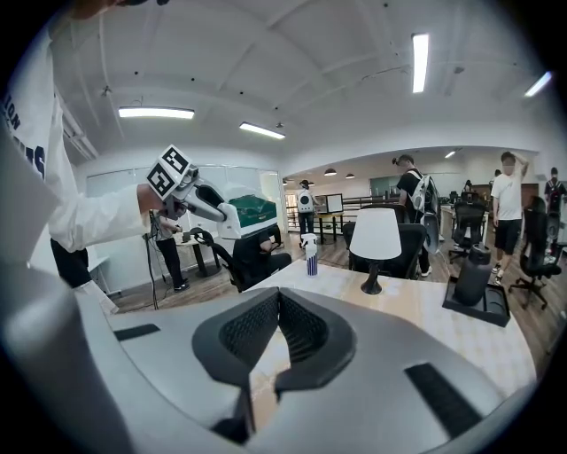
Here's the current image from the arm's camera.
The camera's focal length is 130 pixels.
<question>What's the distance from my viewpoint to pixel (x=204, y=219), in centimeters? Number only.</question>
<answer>299.9</answer>
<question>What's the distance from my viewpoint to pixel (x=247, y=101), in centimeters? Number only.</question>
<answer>240.7</answer>
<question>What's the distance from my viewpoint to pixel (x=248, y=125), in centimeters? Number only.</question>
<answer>229.2</answer>
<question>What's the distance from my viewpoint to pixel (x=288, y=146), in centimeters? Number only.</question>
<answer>420.0</answer>
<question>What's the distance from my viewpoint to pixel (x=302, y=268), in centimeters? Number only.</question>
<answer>82.9</answer>
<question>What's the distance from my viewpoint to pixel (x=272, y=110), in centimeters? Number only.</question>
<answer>290.0</answer>
